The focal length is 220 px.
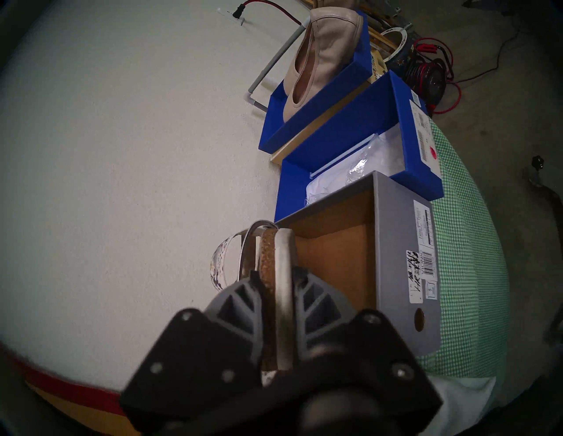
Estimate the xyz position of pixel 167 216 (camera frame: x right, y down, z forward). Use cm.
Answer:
(-21.8, -0.1, 40.2)

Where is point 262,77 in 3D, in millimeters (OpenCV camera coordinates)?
(-43, -337, 492)

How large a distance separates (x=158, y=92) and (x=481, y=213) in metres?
0.851

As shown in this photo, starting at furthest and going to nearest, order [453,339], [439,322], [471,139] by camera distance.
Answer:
[471,139]
[453,339]
[439,322]

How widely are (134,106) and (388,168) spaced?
517 mm

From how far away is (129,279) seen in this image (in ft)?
1.101

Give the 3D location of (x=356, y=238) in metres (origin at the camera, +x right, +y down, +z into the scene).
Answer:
(0.132, 0.037, 0.365)

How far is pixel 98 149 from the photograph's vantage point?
0.352 metres

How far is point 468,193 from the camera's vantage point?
459mm

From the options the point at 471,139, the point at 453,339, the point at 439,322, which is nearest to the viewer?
the point at 439,322

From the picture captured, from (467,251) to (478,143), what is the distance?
0.984m

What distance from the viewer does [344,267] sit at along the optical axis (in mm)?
374

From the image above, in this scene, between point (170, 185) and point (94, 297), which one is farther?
point (170, 185)

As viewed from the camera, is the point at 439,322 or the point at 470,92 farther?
the point at 470,92

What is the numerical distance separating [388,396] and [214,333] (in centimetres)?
5.7

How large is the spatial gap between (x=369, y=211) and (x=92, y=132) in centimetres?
52.0

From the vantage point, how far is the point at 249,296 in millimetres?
102

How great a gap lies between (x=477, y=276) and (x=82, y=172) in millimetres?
777

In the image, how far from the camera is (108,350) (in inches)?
11.14

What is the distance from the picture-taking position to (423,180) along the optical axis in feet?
0.719

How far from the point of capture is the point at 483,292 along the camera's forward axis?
367 millimetres

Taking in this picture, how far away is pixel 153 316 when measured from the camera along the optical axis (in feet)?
1.119

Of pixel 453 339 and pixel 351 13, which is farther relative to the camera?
pixel 453 339
